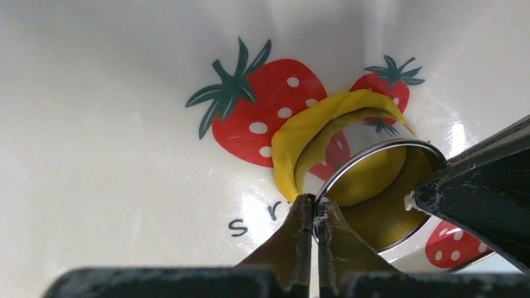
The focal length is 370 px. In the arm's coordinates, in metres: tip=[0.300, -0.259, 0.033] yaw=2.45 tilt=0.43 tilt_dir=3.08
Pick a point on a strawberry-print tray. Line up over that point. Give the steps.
Strawberry-print tray: at (143, 55)
Going straight down, the gripper lands at: (299, 170)
Offset right in the image ≈ -0.050 m
Offset up in the image ≈ 0.060 m
Image right, in the arm's axes = (cos(yaw), sin(yaw)) = (cos(2.45), sin(2.45)) = (-0.770, 0.638)
Image up, in the arm's axes = (-sin(yaw), cos(yaw)) = (-0.638, -0.770)
Move = offset right × image right + offset up × image up = -0.050 × (-0.770, 0.638) + 0.060 × (-0.638, -0.770) = (0.000, -0.078) m
Goal = tip + move = (0.300, -0.259) + (0.000, -0.078) = (0.300, -0.337) m
Distance to move = √(0.000² + (-0.078)²) = 0.078 m
Lined up before moving (within 0.02 m)? 0.078 ≥ 0.02, so no
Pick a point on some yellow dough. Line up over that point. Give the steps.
Yellow dough: at (347, 107)
Going straight down, the gripper lands at: (299, 170)
Offset right in the image ≈ 0.022 m
Offset up in the image ≈ 0.028 m
Image right, in the arm's axes = (cos(yaw), sin(yaw)) = (cos(2.45), sin(2.45)) = (-0.770, 0.638)
Image up, in the arm's axes = (-sin(yaw), cos(yaw)) = (-0.638, -0.770)
Move = offset right × image right + offset up × image up = 0.022 × (-0.770, 0.638) + 0.028 × (-0.638, -0.770) = (-0.035, -0.008) m
Goal = tip + move = (0.300, -0.259) + (-0.035, -0.008) = (0.265, -0.267) m
Distance to move = √((-0.035)² + (-0.008)²) = 0.036 m
Lined up before moving (within 0.02 m)? 0.036 ≥ 0.02, so no
